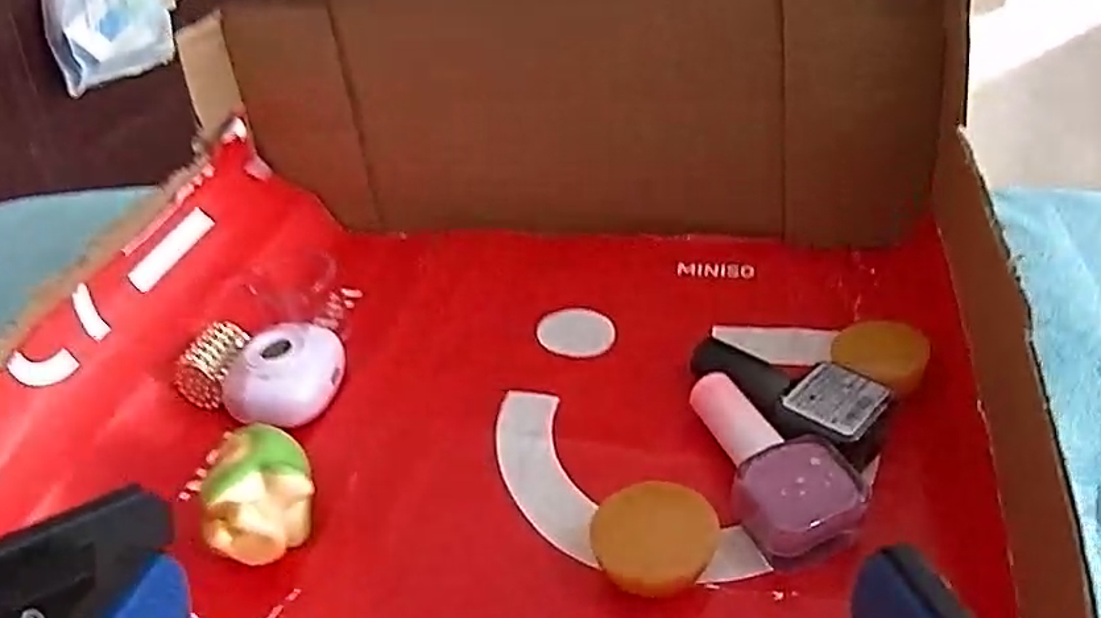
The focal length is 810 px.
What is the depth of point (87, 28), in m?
0.92
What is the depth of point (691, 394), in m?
0.28
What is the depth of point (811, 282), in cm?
34.2
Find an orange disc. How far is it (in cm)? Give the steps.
Location: (658, 533)
Endpoints: (590, 538), (717, 538)
Apparent size = 717 − 590 = 127 px
Real size ≈ 3.7 cm
Distance = focal length × real size ÷ apparent size = 810 × 3.7 ÷ 127 = 23.6 cm
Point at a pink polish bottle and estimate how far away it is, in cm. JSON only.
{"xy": [797, 497], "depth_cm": 22.3}
